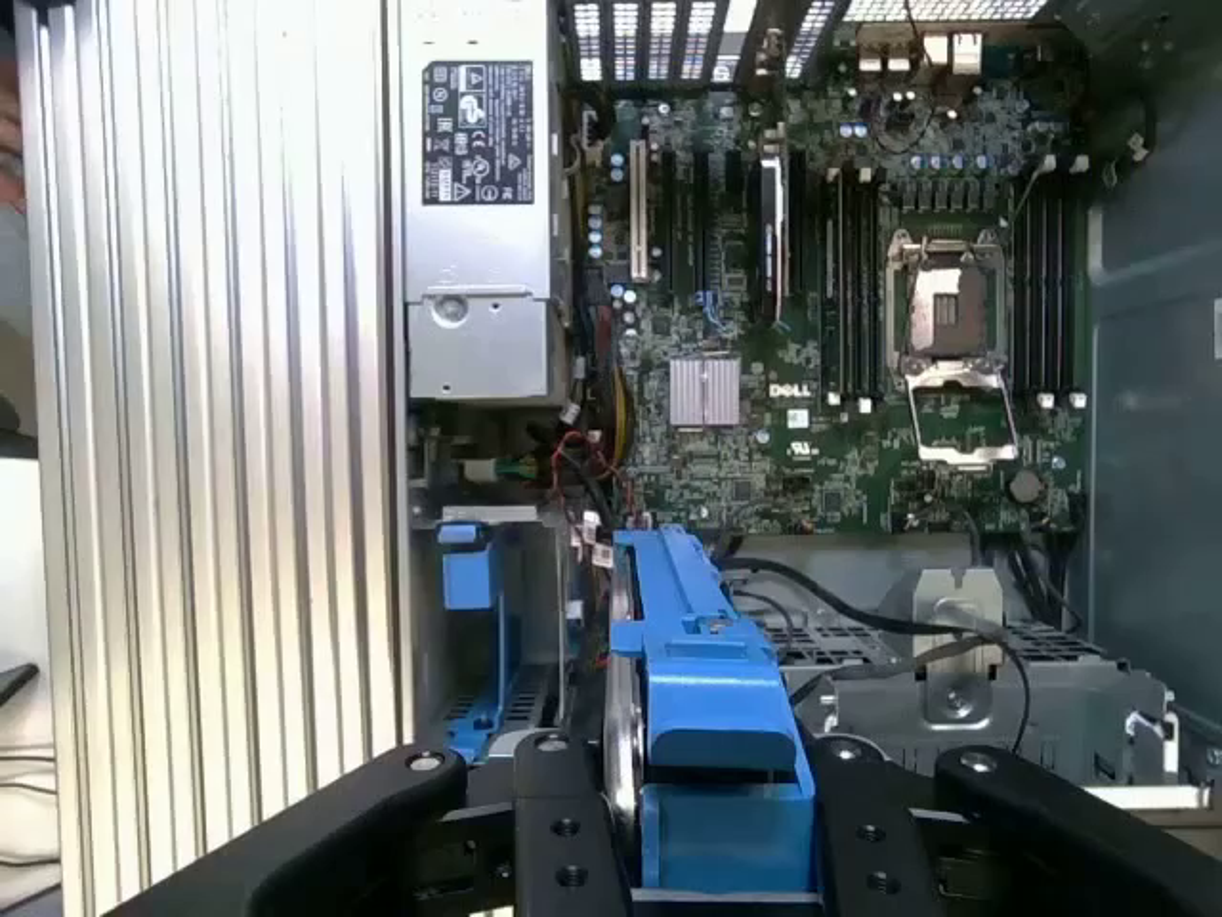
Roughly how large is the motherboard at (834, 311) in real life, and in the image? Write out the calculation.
Actual size: about 28.7 cm
Opposite edges: (832, 81), (837, 530)
Size in the image = sqrt((837 - 832)^2 + (530 - 81)^2) = 449 px
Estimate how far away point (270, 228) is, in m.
0.502
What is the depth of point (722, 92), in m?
0.476
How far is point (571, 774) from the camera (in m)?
0.092
